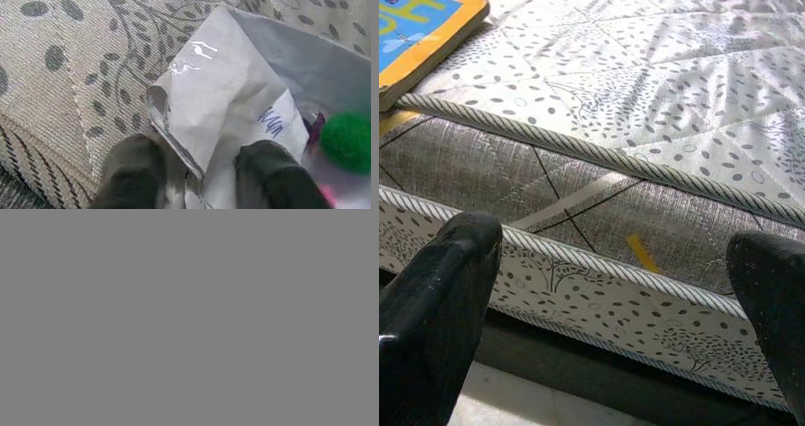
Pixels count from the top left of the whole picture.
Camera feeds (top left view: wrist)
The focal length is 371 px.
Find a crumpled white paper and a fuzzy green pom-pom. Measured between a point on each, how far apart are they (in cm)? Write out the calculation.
Crumpled white paper: at (241, 133), depth ≈ 11.4 cm
Fuzzy green pom-pom: at (353, 142), depth ≈ 10.4 cm
Gap across the image ≈ 3.0 cm
Depth gap = 11.4 - 10.4 = 1.0 cm
Distance = sqrt(gap across the image^2 + depth gap^2) = sqrt(3.0^2 + 1.0^2) = 3.2 cm
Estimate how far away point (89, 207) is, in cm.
8.6
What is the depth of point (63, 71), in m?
0.103
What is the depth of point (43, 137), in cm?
9.2
